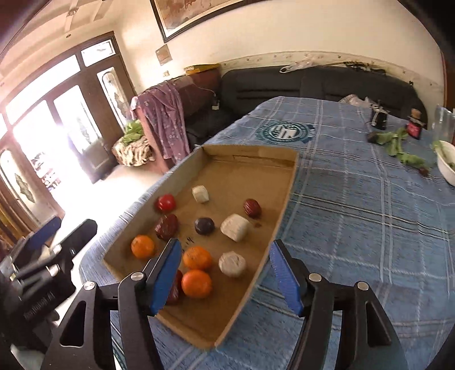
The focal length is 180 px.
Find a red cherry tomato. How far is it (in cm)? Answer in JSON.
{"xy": [166, 202], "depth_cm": 27.8}
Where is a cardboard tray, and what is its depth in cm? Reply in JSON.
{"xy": [234, 174], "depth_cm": 32.1}
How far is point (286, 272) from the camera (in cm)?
7.8
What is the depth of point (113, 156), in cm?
267.7
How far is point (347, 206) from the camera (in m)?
0.21
